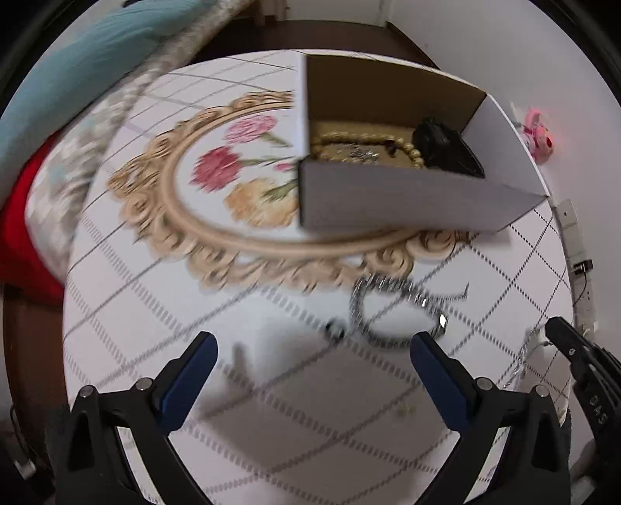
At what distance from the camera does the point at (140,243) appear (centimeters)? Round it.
15 centimeters
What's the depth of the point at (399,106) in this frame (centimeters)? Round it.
17 centimeters
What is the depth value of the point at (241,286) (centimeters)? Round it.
15 centimeters
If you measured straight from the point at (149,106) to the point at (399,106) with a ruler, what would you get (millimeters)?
301 millimeters
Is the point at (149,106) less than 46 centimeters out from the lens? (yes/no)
Yes
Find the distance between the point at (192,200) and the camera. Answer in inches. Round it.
6 inches
